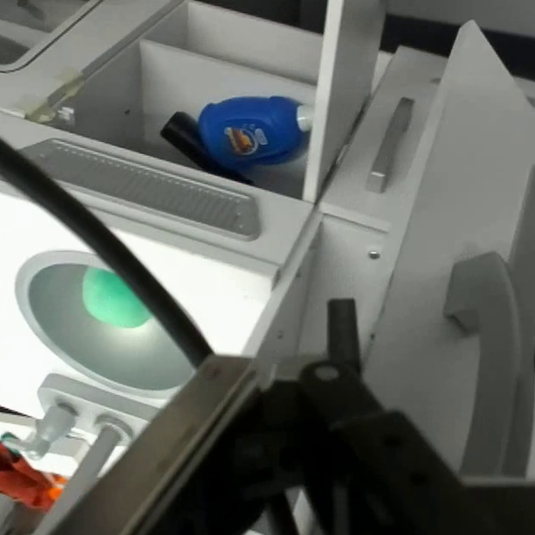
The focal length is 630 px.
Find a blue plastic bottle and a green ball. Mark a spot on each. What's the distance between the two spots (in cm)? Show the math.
Blue plastic bottle: pixel (255, 127), depth ≈ 58.4 cm
Green ball: pixel (110, 301), depth ≈ 48.0 cm
Offset in the image plane ≈ 18.4 cm
Depth offset = 58.4 − 48.0 = 10.4 cm
Total distance = √(offset in the image plane² + depth offset²) = √(18.4² + 10.4²) = 21.1 cm
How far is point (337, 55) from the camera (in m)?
0.400
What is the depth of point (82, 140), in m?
0.469
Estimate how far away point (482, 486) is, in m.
0.096
